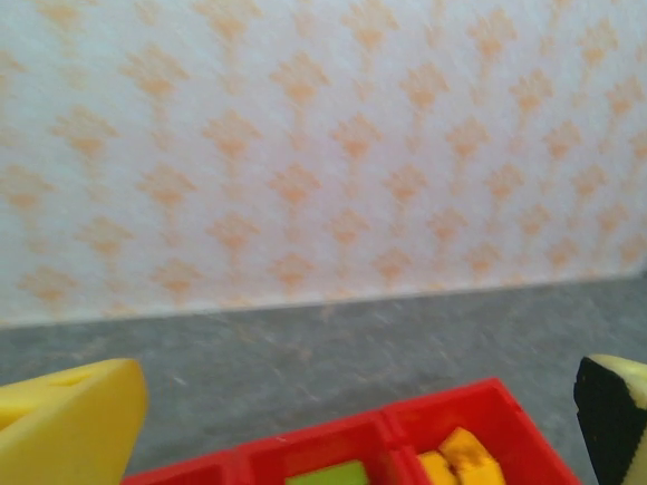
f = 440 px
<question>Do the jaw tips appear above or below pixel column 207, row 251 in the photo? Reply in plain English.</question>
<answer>The jaw tips appear below pixel column 207, row 251 in the photo.</answer>
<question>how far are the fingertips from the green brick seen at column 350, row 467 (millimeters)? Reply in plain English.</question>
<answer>The distance from the fingertips to the green brick seen at column 350, row 467 is 320 mm.</answer>
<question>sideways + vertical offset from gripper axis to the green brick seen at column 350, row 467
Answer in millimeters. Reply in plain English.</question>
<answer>The in-plane displacement from the gripper axis to the green brick seen at column 350, row 467 amounts to 4 mm left and 273 mm down.</answer>
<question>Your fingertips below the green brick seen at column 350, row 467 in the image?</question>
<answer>No.</answer>
